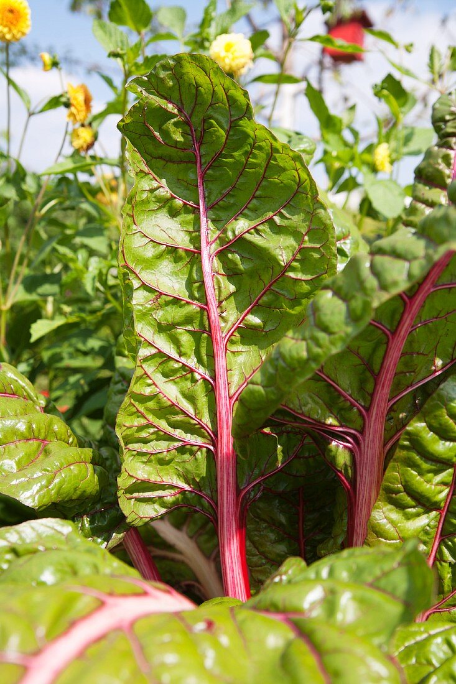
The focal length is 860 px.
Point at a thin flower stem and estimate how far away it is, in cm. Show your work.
Location: (28, 236)
Endpoints: (6, 307), (66, 122)
Apparent size = √((66 − 6)² + (307 − 122)²) = 194 px
Physical size ≈ 24.5 cm
Distance from the camera = focal length × physical size ÷ apparent size = 860 × 24.5 ÷ 194 = 108.6 cm
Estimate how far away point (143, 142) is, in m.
0.747
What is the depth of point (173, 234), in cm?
76.3
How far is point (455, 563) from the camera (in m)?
0.717
